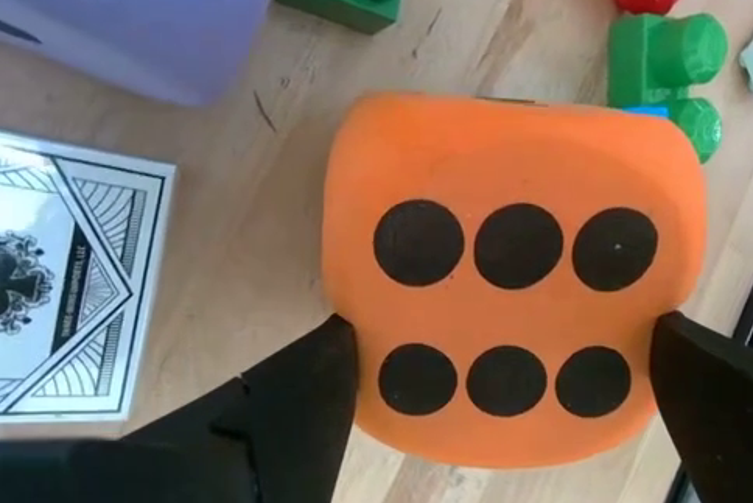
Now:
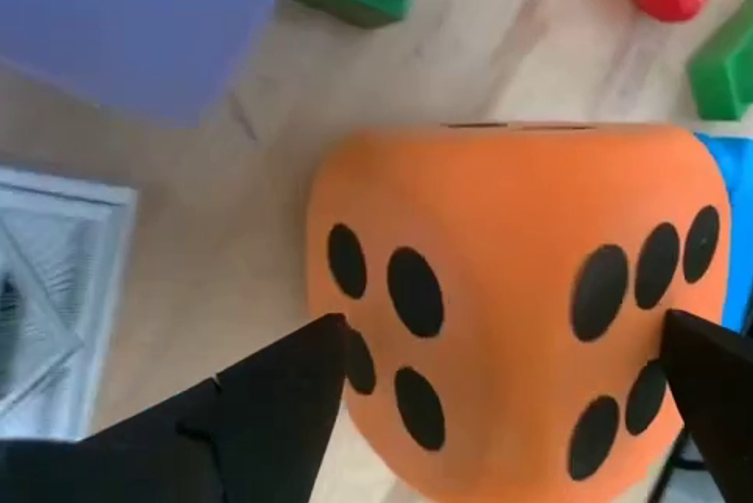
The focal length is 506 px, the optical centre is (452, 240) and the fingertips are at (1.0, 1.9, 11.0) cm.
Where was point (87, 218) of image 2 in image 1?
[137, 187]
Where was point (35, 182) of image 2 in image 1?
[97, 158]
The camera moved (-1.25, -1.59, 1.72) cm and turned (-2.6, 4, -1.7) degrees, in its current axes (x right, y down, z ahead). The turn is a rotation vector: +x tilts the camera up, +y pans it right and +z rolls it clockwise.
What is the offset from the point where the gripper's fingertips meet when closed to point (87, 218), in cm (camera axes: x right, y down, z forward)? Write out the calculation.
Same point in image 1: (137, 187)
Lens distortion: small
With the camera's turn undone = (137, 187) rotated by (2.6, -4, 1.7) degrees = (86, 150)
Disparity in y = 150 - 218 = -68 px
Pixels from centre = 150 - 240 = -90 px
Depth = (focal length · move down - pixels from centre · move ahead) / disparity = (506 · (-1.59) - (-90) · 1.72) / (-68) = (-804.54 - (-154.8)) / (-68) = -649.74 / (-68) = 9.6 cm
Right of the camera = (x - centre x) · depth / focal length = (87 - 452) · 9.6 / 506 = -6.9 cm
Down from the camera = (y - centre y) · depth / focal length = (218 - 240) · 9.6 / 506 = -0.4 cm
Offset = (right, down, depth) - fingertips = (-6.9, -0.4, 9.6) - (1.0, 1.9, 11.0) = (-7.9, -2.3, -1.4) cm
Between the fingers? no
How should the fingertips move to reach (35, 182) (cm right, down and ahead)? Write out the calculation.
Same point in image 1: (97, 158)
Lens distortion: small
With the camera's turn undone = (97, 158) rotated by (2.6, -4, 1.7) degrees = (41, 117)
Disparity in y = 117 - 182 = -65 px
Pixels from centre = 117 - 240 = -123 px
Depth = (focal length · move down - pixels from centre · move ahead) / disparity = (506 · (-1.59) - (-123) · 1.72) / (-65) = (-804.54 - (-211.56)) / (-65) = -592.98 / (-65) = 9.1 cm
Right of the camera = (x - centre x) · depth / focal length = (35 - 452) · 9.1 / 506 = -7.5 cm
Down from the camera = (y - centre y) · depth / focal length = (182 - 240) · 9.1 / 506 = -1.0 cm
Offset = (right, down, depth) - fingertips = (-7.5, -1.0, 9.1) - (1.0, 1.9, 11.0) = (-8.5, -2.9, -1.9) cm
Between the fingers? no
